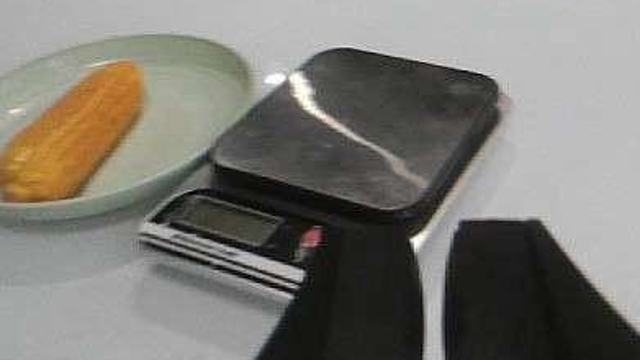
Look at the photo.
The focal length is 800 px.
The camera sees the scale at a depth of 46.1 cm.
The real-world width of the corn is close to 4.6 cm.
The estimated distance from the plate at (198, 82) to the corn at (49, 159) is 13.7 cm.
Comparing the plate and the corn, the more distant object is the plate.
